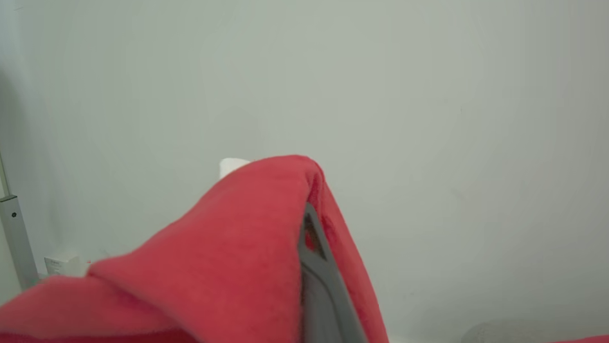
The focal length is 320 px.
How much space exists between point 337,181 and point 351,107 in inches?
5.96

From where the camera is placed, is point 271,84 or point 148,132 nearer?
point 271,84

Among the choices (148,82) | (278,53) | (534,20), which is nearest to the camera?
(534,20)

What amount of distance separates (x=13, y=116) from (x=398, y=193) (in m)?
1.087

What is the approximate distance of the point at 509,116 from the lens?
1.808 feet

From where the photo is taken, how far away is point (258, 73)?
2.145 feet

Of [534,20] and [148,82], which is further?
[148,82]

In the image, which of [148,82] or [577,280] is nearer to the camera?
[577,280]

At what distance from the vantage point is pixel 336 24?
0.595 meters

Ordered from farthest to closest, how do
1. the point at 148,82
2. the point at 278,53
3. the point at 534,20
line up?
1. the point at 148,82
2. the point at 278,53
3. the point at 534,20

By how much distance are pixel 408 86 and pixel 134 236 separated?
2.587 feet

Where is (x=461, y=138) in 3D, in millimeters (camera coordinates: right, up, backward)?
(283, 59, -579)

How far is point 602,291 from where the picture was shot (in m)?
0.568

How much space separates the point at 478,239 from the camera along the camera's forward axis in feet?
1.999

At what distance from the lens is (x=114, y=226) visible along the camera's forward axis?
33.96 inches

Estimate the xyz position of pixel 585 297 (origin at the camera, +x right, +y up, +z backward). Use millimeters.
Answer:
(538, -240, -579)

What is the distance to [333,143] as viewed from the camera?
0.645 metres

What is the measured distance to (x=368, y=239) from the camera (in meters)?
0.668

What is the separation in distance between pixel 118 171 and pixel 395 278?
2.437ft

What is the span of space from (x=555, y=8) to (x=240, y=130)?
0.598 m

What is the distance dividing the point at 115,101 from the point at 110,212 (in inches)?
12.19

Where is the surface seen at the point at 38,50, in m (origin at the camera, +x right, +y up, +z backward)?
(-0.694, 0.318, -0.791)

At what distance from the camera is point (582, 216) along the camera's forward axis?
1.810ft
